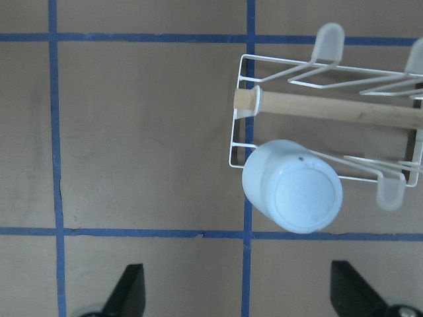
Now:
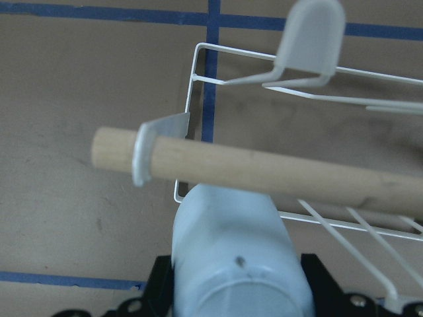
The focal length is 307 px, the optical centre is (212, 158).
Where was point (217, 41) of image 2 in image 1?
[254, 53]
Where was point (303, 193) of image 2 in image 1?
[332, 113]
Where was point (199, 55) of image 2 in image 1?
[242, 63]
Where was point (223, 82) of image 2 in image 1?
[260, 80]
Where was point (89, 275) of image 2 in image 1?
[166, 227]
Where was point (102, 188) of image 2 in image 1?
[175, 161]
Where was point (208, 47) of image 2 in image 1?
[249, 57]
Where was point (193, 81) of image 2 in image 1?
[240, 80]
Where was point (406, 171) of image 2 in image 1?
[391, 136]
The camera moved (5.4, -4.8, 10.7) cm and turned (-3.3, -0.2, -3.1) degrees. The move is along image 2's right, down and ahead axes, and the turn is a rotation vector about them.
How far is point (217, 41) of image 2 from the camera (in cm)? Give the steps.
Match in image 1: (254, 53)
Lens distortion: small
With the camera's turn undone = (254, 53) rotated by (3.3, 0.2, 3.1) degrees = (262, 35)
Parallax in x = 262 - 217 = 45 px
Pixels from centre = 262 - 212 = 50 px
Depth = (focal length * move right - pixels from centre * move ahead) / parallax = (307 * 5.4 - 50 * 10.7) / 45 = (1657.8 - 535) / 45 = 1122.8 / 45 = 25.0 cm
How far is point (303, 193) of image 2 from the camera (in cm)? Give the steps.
Match in image 1: (332, 113)
Lens distortion: small
With the camera's turn undone = (332, 113) rotated by (3.3, 0.2, 3.1) degrees = (337, 101)
Parallax in y = 101 - 193 = -92 px
Pixels from centre = 101 - 158 = -57 px
Depth = (focal length * move down - pixels from centre * move ahead) / parallax = (307 * (-4.8) - (-57) * 10.7) / (-92) = (-1473.6 - (-609.9)) / (-92) = -863.7 / (-92) = 9.4 cm
